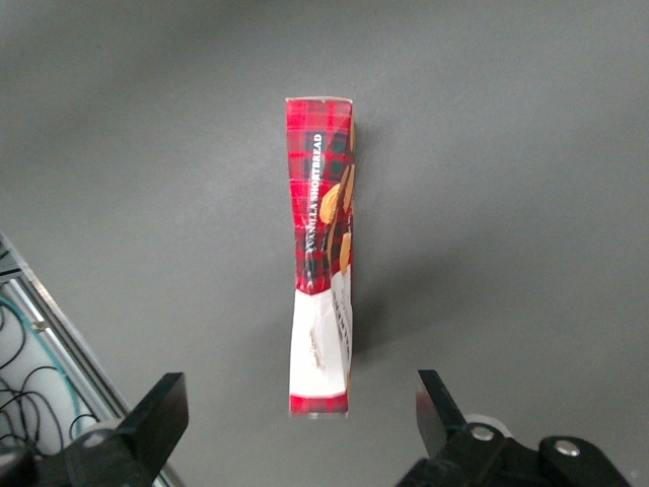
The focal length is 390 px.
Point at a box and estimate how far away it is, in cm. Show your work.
Location: (322, 253)
Edges: (320, 97), (323, 413)
Size in the image = √((323 - 320)² + (413 - 97)²) = 316 px
Real size ≈ 20.8 cm
Distance from the camera = focal length × real size / size in the image = 390 × 20.8 / 316 = 25.7 cm
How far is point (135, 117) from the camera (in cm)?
33.9
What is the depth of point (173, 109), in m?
0.34
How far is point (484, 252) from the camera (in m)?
0.35
